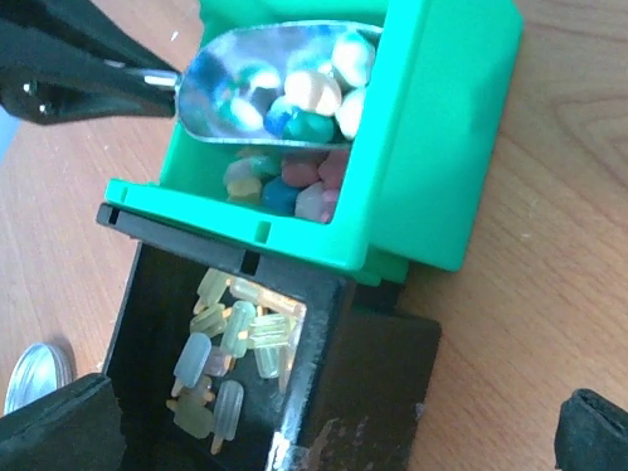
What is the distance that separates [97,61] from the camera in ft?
0.738

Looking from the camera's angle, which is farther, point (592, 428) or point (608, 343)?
point (608, 343)

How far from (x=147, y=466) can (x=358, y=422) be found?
16.4 centimetres

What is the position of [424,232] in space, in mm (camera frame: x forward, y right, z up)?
(157, 36, 1)

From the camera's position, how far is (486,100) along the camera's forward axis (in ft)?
0.570

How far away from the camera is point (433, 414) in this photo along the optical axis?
0.590ft

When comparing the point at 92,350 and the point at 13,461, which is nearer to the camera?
the point at 13,461

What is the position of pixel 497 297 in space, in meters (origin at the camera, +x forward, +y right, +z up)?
(0.173, 0.066, -0.022)

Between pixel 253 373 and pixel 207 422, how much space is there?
38 mm

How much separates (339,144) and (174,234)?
0.072 m

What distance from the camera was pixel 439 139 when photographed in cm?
15.2

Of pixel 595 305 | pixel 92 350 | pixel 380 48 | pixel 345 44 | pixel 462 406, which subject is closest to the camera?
pixel 380 48

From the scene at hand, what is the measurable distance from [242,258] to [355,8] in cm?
13.5

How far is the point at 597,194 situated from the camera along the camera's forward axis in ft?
0.520

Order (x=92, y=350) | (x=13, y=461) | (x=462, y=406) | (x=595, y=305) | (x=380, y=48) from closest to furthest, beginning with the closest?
(x=13, y=461)
(x=380, y=48)
(x=595, y=305)
(x=462, y=406)
(x=92, y=350)

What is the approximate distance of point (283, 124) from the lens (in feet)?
0.673

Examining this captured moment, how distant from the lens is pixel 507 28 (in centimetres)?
17.7

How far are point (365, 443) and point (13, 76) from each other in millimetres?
208

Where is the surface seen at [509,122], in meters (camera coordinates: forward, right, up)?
(0.184, 0.075, 0.043)

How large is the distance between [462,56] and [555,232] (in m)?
0.067

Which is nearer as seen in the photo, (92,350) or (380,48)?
(380,48)

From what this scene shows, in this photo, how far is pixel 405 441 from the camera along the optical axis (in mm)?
176

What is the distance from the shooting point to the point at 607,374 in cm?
14.6
